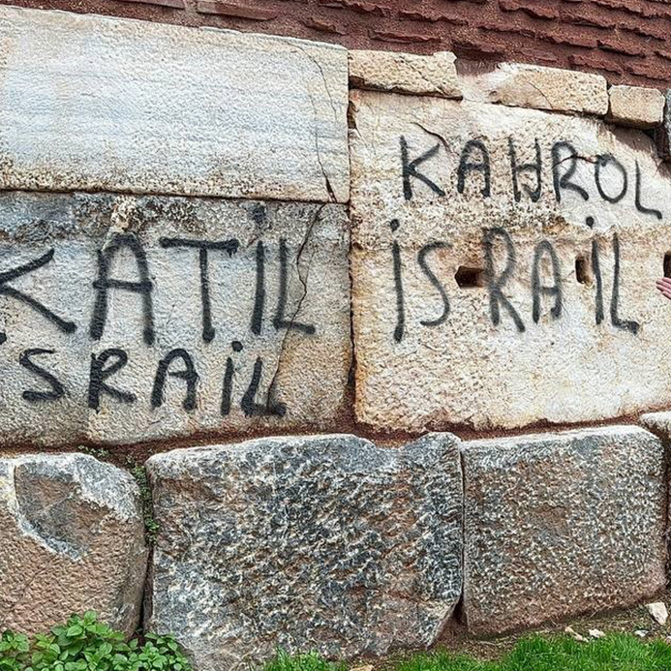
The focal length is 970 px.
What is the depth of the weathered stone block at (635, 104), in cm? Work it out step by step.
Edge pixels: (608, 106), (664, 106)
Physical size ~ 26.6 cm
Size in pixels = 664 - 608 = 56 px
Distance = focal length * physical size / size in pixels = 970 * 26.6 / 56 = 460.8 cm
